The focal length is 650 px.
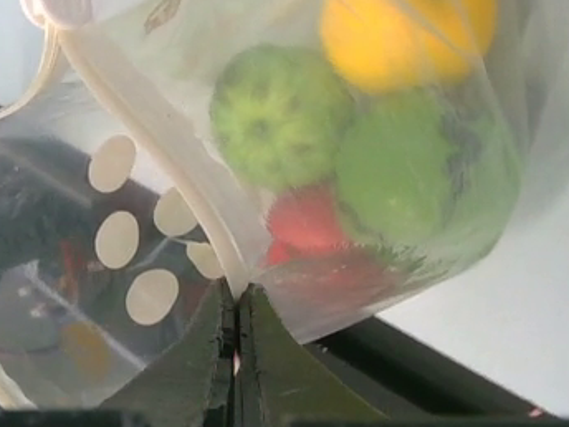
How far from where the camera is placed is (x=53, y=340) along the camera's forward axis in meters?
0.14

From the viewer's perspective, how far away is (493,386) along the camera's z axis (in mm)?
377

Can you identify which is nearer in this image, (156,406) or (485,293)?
(156,406)

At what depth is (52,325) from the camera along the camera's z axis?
14.5cm

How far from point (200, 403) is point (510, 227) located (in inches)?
11.65

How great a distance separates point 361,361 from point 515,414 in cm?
10.1

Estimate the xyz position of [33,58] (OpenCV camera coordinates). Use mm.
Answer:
(-227, -141, 561)

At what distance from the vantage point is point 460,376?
1.275ft

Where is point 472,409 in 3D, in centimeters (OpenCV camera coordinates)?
(11.1, 11.7, 39.0)

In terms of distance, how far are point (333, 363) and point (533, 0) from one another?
0.26m

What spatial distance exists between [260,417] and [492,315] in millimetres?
317

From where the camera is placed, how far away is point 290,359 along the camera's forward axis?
95mm

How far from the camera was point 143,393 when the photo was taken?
0.268 ft

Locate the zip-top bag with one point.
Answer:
(204, 146)

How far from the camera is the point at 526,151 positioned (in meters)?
0.33

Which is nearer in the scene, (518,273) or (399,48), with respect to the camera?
(399,48)

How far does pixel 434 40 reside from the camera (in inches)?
7.92

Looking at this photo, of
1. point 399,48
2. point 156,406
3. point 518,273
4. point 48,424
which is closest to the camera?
point 48,424
